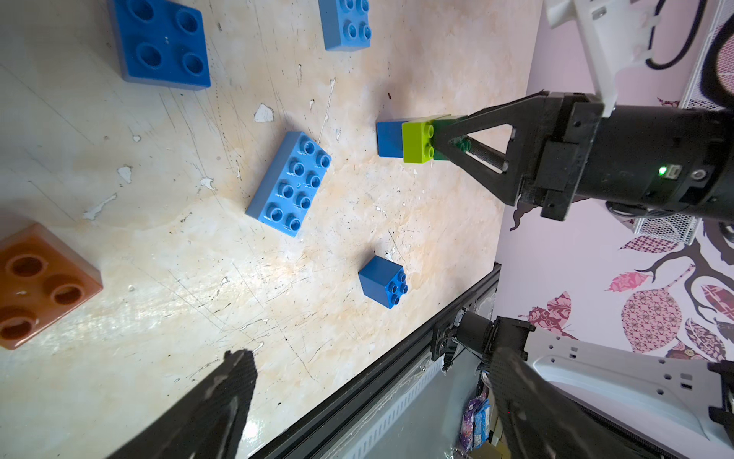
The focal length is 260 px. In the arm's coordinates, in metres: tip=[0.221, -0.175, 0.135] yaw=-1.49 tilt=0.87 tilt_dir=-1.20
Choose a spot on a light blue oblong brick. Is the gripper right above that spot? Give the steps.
Light blue oblong brick: at (288, 183)
Going straight down, the gripper lands at: (234, 267)
Gap right in the picture ≈ 0.033 m
Gap up in the picture ≈ 0.052 m
Picture right, in the arm's axes = (cos(yaw), sin(yaw)) = (cos(-1.49), sin(-1.49)) = (0.081, -0.997)
Picture up, in the arm's axes = (-sin(yaw), cos(yaw)) = (0.997, 0.081)
Move = gap right × picture right + gap up × picture up = 0.033 × (0.081, -0.997) + 0.052 × (0.997, 0.081) = (0.055, -0.029) m
New position = tip + move = (0.221, -0.175) + (0.055, -0.029) = (0.276, -0.204) m
Distance to move = √(0.055² + (-0.029)²) = 0.062 m
Lined up (within 0.02 m)? 0.062 ≥ 0.02, so no
